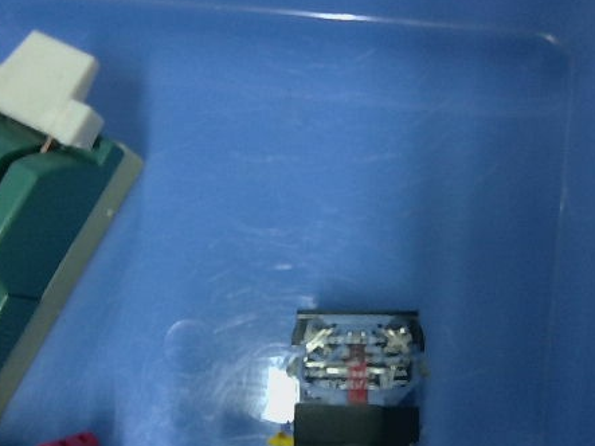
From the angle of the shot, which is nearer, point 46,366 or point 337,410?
point 337,410

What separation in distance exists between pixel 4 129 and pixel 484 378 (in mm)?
154

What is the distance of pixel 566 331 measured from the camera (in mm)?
177

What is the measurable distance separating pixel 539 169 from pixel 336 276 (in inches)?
2.76

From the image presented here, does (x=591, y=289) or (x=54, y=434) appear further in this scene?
(x=54, y=434)

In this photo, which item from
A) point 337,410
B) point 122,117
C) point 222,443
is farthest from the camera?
point 122,117

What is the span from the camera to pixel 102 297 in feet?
0.651

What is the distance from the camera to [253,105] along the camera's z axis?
0.673ft

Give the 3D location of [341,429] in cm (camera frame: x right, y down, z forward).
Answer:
(1.1, 5.3, 15.7)

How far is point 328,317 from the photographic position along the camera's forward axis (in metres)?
0.164

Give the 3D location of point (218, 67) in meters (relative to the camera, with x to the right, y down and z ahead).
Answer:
(-0.026, -0.051, 0.209)

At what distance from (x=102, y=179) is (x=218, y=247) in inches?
1.58

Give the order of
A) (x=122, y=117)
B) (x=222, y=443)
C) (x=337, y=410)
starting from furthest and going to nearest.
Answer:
(x=122, y=117) > (x=222, y=443) > (x=337, y=410)

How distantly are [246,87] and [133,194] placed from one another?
5.0 cm

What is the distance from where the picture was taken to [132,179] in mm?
203

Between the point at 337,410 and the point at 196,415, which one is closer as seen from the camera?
the point at 337,410

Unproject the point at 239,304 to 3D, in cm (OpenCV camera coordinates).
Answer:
(-1.8, 2.5, 19.4)

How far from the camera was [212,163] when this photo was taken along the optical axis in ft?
0.666

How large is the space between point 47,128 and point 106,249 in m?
0.046

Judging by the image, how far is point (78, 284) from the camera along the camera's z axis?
200 mm

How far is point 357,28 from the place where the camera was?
206mm

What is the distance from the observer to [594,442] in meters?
0.159
